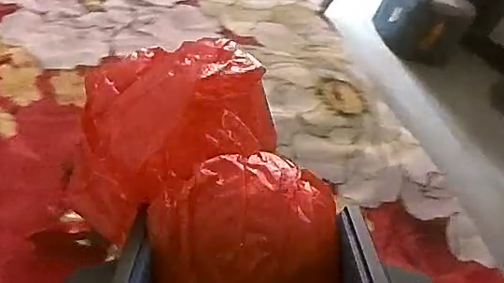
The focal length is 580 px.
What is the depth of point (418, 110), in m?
1.73
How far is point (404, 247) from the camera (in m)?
0.34
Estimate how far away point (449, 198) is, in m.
0.38
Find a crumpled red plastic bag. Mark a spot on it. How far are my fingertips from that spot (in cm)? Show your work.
Where the fingertips would meet: pixel (249, 230), depth ≈ 13.1 cm
Crumpled red plastic bag: pixel (228, 216), depth ≈ 10.7 cm
Ahead = object depth − fingertip depth = 10.7 − 13.1 = -2.4 cm
Right of the fingertips ≈ -0.4 cm
Down from the fingertips ≈ -0.9 cm
Total distance = √(ahead² + right² + down²) = √((-2.4)² + (-0.4)² + (-0.9)²) = 2.6 cm
